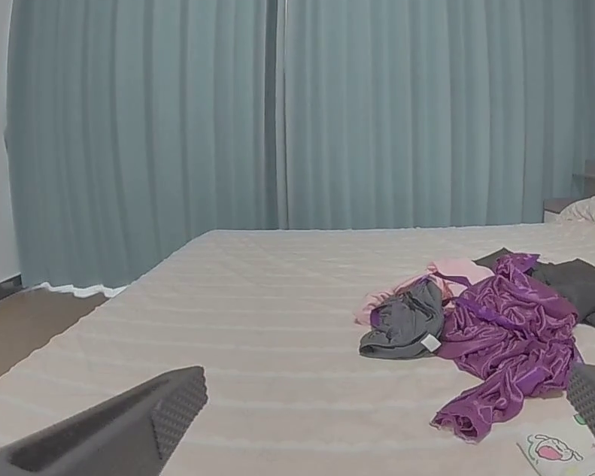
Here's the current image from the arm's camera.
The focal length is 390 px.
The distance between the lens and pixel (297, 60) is 1.7 m.
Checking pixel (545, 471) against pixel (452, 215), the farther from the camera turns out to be pixel (452, 215).
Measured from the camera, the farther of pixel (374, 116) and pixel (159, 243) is pixel (159, 243).
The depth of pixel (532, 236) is 1.3 m.
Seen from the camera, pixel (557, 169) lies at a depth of 1.7 m.
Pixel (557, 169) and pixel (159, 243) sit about 2.1 m from each other.
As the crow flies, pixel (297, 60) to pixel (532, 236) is 1.3 m.
